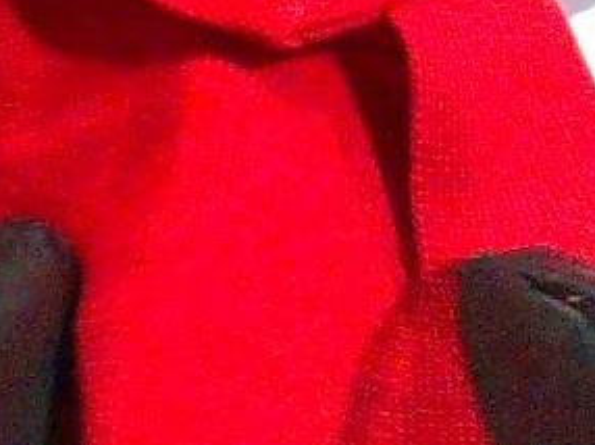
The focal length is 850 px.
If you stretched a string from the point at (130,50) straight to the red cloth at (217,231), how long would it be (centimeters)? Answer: 2.7 centimetres
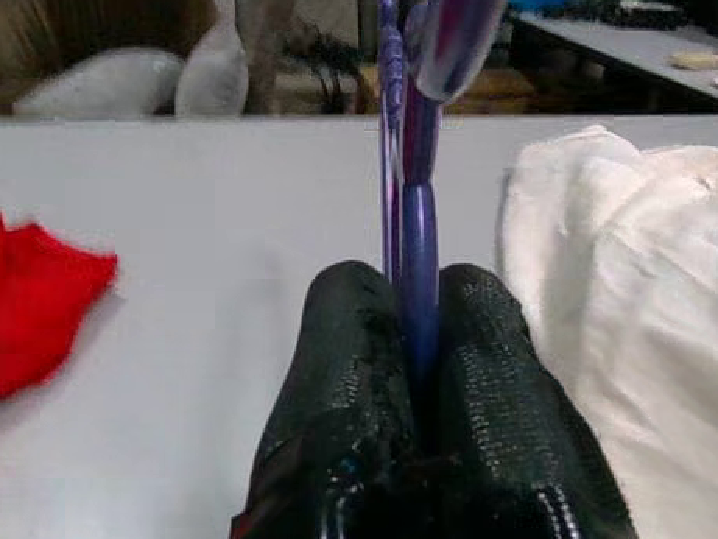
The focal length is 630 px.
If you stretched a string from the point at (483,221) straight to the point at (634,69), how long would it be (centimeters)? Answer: 65.5 centimetres
